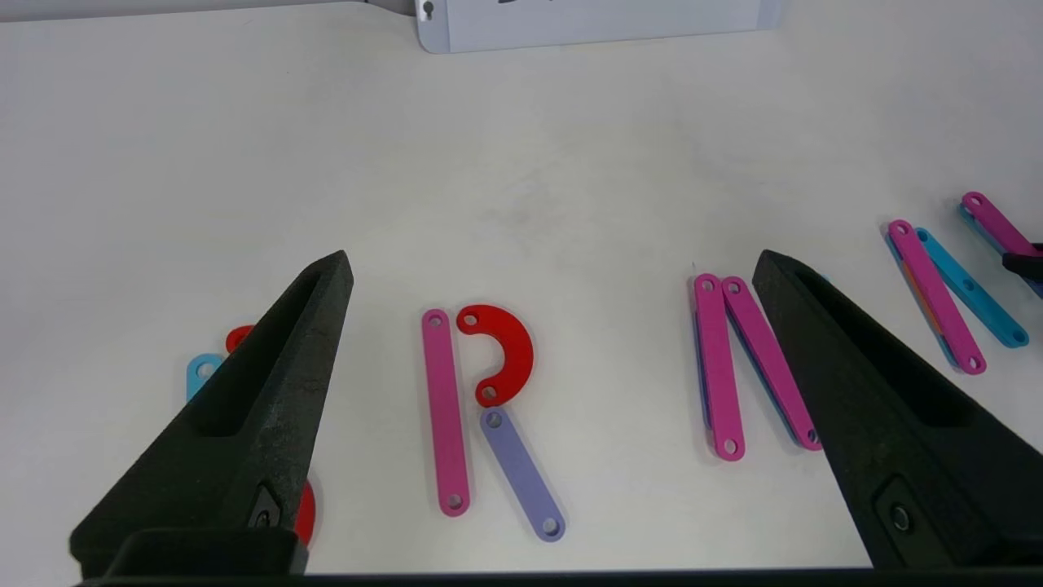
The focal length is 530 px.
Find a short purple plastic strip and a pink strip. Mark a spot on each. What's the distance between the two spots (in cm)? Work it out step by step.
Short purple plastic strip: at (501, 434), depth ≈ 32.7 cm
Pink strip: at (436, 327), depth ≈ 34.9 cm
Difference in the image plane ≈ 7.9 cm
Depth difference = 34.9 - 32.7 = 2.2 cm
Total distance = sqrt(difference in the image plane^2 + depth difference^2) = sqrt(7.9^2 + 2.2^2) = 8.2 cm
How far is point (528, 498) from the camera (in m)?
0.315
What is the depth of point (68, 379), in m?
0.315
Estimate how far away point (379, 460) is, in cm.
31.8
